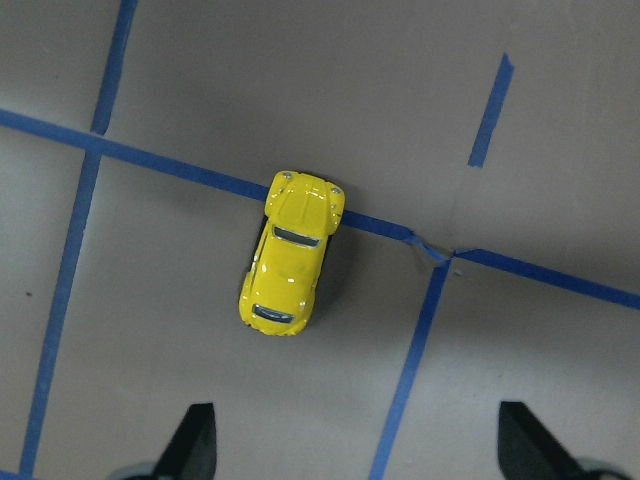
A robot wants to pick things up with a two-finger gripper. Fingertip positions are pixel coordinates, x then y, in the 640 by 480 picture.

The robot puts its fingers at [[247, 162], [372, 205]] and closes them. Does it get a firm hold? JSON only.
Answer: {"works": false, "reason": "off_balance"}

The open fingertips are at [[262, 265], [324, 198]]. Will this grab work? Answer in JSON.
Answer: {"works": false, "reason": "too_narrow"}

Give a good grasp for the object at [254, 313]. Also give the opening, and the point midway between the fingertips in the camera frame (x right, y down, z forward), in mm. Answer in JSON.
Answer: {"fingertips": [[242, 239], [336, 267]], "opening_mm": 64, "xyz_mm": [-22, 9, 302]}

